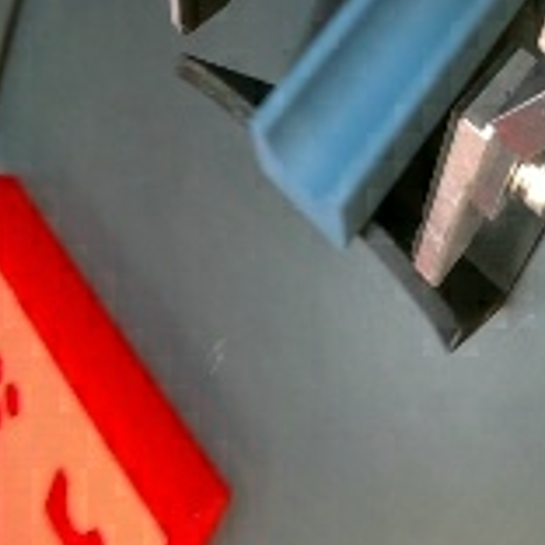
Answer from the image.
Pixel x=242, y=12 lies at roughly 26.9 cm from the camera.
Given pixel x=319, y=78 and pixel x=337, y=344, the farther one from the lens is pixel x=337, y=344.
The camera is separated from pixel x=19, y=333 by 29.8 cm.
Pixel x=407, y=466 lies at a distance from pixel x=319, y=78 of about 13.3 cm.
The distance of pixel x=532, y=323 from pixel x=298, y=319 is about 10.2 cm.
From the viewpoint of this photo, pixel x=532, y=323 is 20.7 cm away.
